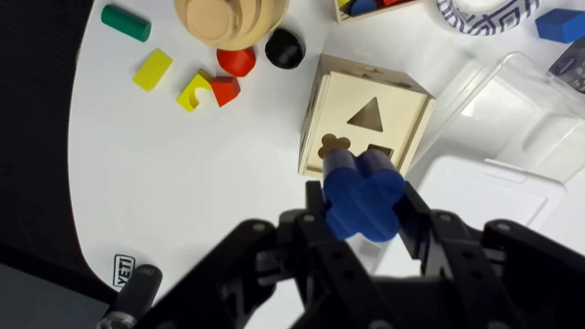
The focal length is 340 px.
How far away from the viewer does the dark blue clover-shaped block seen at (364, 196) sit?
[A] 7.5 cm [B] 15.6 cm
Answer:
[B] 15.6 cm
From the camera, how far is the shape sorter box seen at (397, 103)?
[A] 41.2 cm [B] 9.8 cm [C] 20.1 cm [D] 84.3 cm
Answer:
[A] 41.2 cm
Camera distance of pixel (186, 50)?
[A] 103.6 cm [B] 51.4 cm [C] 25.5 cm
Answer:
[B] 51.4 cm
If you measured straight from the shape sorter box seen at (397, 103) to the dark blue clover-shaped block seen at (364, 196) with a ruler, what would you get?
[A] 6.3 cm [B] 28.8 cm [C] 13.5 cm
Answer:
[B] 28.8 cm
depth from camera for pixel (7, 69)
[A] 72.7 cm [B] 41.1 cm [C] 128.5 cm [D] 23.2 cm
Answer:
[C] 128.5 cm
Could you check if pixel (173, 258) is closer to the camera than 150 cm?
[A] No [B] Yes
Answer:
[B] Yes
